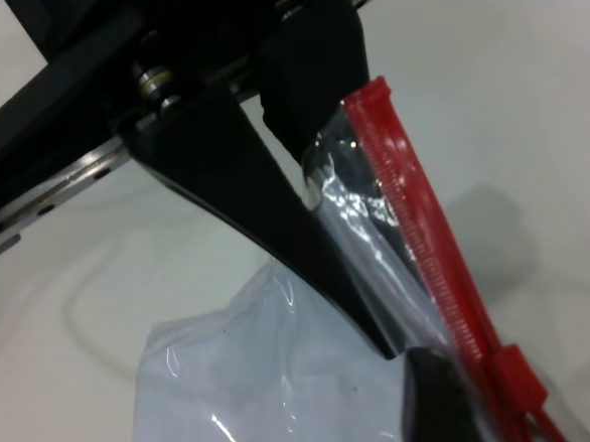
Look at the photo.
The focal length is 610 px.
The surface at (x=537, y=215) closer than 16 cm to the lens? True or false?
false

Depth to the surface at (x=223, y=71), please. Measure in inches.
5.8 in

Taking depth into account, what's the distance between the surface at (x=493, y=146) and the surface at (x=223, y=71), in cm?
18.0 cm

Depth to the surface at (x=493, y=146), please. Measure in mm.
290 mm

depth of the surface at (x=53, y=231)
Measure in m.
0.359 m

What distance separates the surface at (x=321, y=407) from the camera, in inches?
9.6 in

